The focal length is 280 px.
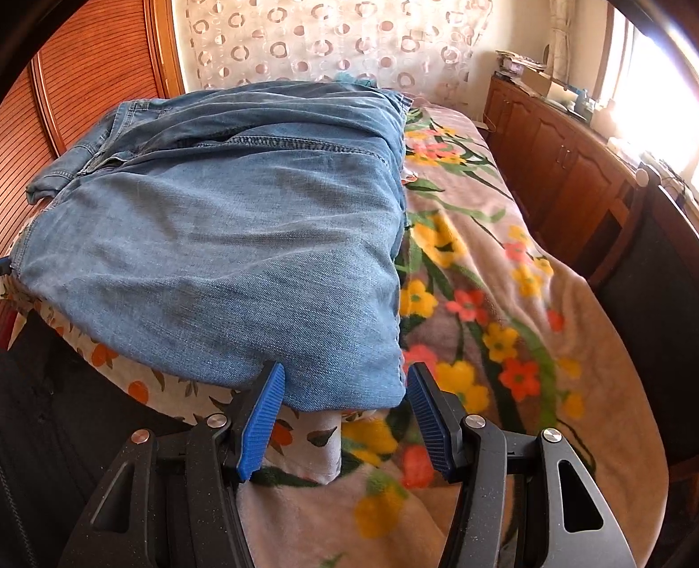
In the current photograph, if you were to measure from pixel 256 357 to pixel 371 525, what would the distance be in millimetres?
223

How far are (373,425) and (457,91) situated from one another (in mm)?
2086

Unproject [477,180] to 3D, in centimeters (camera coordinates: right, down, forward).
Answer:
(34.3, -28.3, 66.6)

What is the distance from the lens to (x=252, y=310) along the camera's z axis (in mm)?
121

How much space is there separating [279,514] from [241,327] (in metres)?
0.22

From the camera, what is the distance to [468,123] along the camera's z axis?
41.76 inches

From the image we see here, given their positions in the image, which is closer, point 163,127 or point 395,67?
point 163,127

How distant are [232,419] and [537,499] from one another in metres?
0.09

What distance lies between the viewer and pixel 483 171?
0.71m

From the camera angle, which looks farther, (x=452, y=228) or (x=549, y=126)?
(x=549, y=126)

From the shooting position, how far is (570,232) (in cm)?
88.1

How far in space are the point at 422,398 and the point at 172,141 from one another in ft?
1.07

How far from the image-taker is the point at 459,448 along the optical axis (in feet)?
0.21

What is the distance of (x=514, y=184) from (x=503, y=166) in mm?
202

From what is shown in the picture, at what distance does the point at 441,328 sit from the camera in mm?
348

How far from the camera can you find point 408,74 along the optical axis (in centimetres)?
150.4

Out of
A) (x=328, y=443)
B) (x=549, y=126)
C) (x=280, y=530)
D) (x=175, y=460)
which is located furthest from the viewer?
(x=549, y=126)

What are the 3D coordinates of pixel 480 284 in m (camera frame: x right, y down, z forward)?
(0.194, -0.002, 0.387)

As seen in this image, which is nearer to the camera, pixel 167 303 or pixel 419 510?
pixel 167 303

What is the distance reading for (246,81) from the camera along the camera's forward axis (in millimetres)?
1614

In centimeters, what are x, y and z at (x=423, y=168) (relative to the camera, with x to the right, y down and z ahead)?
(19.5, -30.9, 68.7)

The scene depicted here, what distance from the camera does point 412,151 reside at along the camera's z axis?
800mm

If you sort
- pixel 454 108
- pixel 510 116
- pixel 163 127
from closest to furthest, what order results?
pixel 163 127 → pixel 510 116 → pixel 454 108
